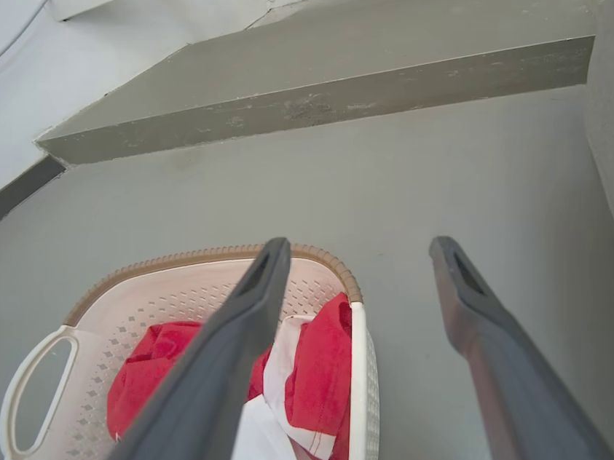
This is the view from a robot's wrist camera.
Question: From the camera, how far is pixel column 91, row 340? Reply in plain English.
Answer: The range from the camera to pixel column 91, row 340 is 36.2 cm.

Question: distance pixel column 501, row 453 and pixel column 107, row 85
Reply in plain English.
Answer: As the crow flies, pixel column 501, row 453 to pixel column 107, row 85 is 91.7 cm.

Question: At what distance from the camera does pixel column 107, row 85 appear? Reply in plain English.
Answer: The distance from the camera to pixel column 107, row 85 is 78.2 cm.

